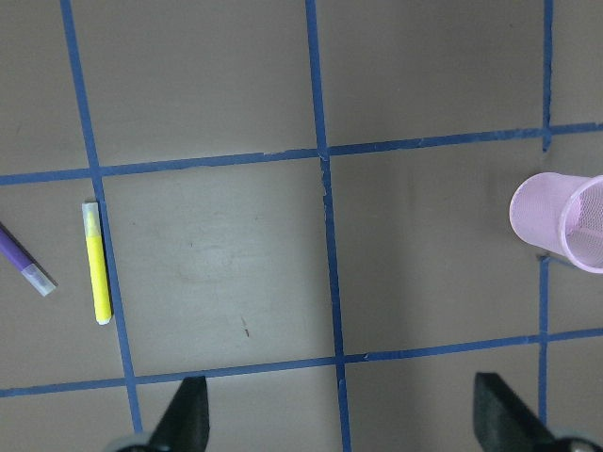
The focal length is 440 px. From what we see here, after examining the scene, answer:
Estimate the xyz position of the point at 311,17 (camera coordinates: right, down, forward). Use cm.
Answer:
(0.7, -21.2, 43.9)

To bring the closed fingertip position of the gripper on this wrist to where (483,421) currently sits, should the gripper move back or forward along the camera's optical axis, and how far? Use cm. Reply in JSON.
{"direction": "back", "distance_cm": 2.3}

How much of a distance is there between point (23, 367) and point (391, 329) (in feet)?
1.38

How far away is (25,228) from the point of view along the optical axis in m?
0.46

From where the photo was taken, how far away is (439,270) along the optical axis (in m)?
0.49

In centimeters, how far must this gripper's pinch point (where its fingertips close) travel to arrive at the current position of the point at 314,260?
32.5

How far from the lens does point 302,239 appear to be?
479 millimetres

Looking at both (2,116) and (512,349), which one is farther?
(512,349)

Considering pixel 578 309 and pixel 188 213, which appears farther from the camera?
pixel 578 309

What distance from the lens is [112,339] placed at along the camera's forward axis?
0.49m

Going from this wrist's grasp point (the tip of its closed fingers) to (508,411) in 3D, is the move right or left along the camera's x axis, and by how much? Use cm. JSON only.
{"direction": "right", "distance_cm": 4.4}

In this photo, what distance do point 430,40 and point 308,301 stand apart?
1.002ft

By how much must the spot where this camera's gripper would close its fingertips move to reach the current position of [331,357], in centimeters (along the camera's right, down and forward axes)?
(1.9, 9.3, 34.6)

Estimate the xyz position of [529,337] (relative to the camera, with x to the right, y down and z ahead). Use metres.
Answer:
(0.264, 0.129, 0.513)

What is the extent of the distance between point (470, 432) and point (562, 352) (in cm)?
14.6

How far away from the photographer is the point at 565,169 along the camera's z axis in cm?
47.8

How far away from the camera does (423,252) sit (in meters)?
0.49

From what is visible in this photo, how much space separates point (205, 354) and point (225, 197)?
0.18 metres

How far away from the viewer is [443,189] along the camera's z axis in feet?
1.56

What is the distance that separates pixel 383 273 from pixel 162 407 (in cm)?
30.0

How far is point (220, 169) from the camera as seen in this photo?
0.46 meters

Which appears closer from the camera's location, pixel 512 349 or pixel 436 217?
pixel 436 217

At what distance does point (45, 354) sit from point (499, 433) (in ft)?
1.67

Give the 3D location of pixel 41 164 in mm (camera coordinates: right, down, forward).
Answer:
(-272, -66, 453)

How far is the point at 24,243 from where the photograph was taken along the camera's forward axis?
466 millimetres
